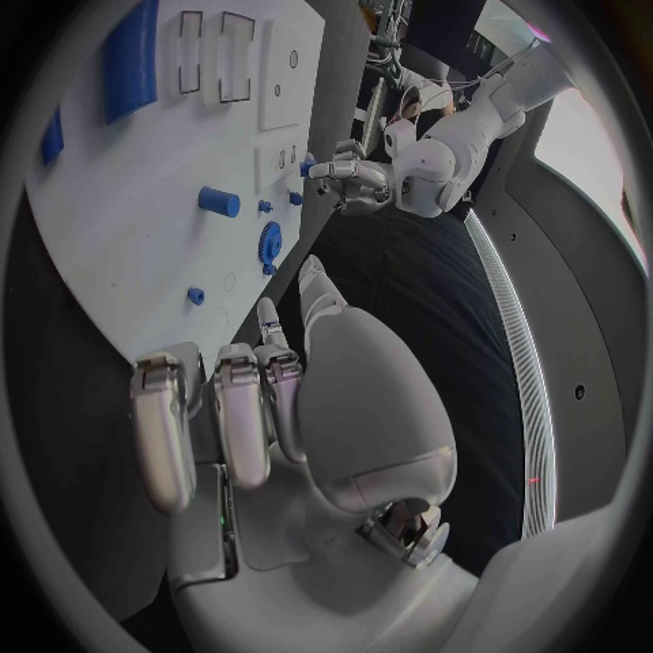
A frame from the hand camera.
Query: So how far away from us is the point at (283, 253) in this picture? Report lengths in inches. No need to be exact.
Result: Along the camera's viewing axis, the point at (283, 253) is 15 inches out.
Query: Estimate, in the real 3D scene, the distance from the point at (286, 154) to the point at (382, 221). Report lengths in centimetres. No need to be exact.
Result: From the point at (286, 154) to the point at (382, 221) it is 145 centimetres.
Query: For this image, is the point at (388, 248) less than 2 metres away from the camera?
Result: yes
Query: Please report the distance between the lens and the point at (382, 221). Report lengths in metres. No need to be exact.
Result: The distance between the lens and the point at (382, 221) is 1.43 metres.
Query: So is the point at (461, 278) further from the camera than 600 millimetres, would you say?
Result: yes
